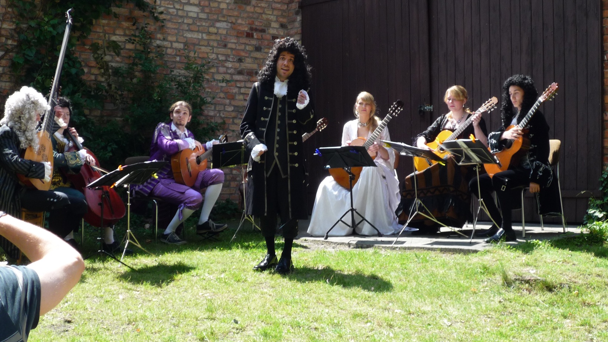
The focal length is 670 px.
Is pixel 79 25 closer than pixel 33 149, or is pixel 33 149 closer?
pixel 33 149

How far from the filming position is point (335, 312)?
13.9 feet

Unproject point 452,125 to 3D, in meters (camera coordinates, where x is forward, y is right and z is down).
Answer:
(7.19, 1.58, -0.49)

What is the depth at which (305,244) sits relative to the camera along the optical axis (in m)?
6.98

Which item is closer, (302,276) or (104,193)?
(302,276)

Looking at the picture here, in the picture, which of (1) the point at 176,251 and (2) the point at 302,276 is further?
(1) the point at 176,251

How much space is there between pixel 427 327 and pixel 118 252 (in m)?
3.57

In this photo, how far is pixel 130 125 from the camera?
888 cm

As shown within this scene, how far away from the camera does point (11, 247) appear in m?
5.41

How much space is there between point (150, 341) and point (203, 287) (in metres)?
1.24

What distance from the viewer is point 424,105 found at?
8.70m

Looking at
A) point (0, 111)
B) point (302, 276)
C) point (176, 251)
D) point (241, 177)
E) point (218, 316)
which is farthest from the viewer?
point (241, 177)

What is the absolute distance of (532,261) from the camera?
5.26 m

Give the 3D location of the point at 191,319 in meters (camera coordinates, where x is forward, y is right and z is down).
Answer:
(4.12, -0.69, 0.90)

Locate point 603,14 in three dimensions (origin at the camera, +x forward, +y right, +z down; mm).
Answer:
(7148, 3187, -1666)

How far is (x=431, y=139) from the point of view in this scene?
7361 millimetres

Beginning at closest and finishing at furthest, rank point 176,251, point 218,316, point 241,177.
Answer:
1. point 218,316
2. point 176,251
3. point 241,177

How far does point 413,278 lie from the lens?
5.04 metres

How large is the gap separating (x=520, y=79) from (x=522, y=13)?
1.58 metres

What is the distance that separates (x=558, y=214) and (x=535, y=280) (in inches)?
85.2

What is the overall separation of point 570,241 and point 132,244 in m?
4.29

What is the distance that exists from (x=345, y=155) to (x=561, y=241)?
7.13ft

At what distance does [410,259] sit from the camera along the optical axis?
5734 millimetres
